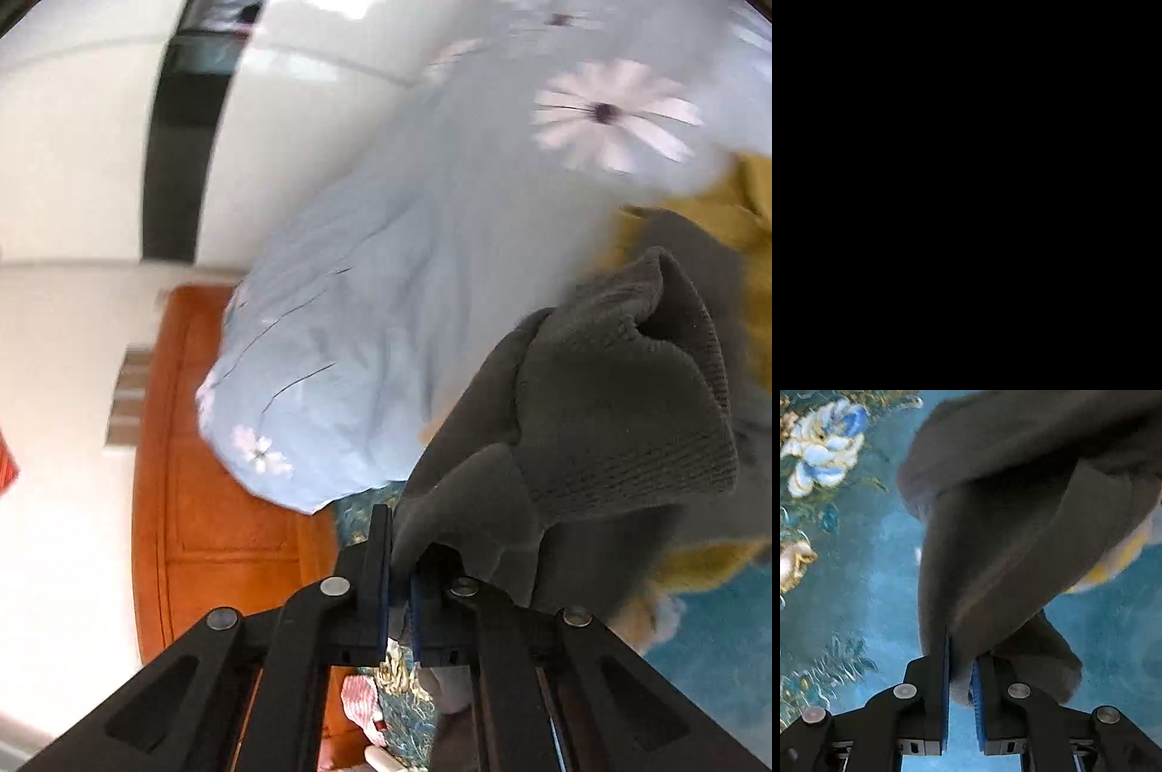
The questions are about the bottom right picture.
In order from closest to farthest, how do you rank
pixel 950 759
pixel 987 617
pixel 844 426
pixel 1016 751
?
pixel 1016 751, pixel 987 617, pixel 950 759, pixel 844 426

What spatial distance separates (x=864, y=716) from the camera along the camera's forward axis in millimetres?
68

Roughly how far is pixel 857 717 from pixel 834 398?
0.580 m

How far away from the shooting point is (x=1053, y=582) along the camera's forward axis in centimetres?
11.9

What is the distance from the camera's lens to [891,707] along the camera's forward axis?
0.239ft

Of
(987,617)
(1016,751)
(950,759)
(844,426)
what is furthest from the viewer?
(844,426)

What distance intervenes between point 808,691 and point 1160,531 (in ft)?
1.676

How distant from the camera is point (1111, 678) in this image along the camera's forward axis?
0.287 metres

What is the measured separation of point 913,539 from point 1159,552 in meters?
0.309

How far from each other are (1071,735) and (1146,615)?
0.286m

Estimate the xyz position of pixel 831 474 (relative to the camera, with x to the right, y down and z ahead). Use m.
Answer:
(-0.221, -0.167, 0.402)

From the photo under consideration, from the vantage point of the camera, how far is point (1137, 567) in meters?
0.303

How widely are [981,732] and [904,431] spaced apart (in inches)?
16.91

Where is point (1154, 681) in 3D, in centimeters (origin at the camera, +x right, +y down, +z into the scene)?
(21.3, 12.0, 27.6)

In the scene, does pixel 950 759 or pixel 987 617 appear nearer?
pixel 987 617

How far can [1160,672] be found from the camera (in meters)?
0.277

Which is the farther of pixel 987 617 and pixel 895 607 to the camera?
pixel 895 607

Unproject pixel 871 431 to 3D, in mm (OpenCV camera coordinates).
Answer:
(-158, -237, 403)

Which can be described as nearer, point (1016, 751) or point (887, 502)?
point (1016, 751)

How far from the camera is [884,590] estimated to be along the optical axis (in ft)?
1.154

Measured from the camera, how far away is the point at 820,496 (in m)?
0.397

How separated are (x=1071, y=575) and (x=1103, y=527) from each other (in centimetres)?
2.5

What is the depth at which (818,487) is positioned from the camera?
401mm
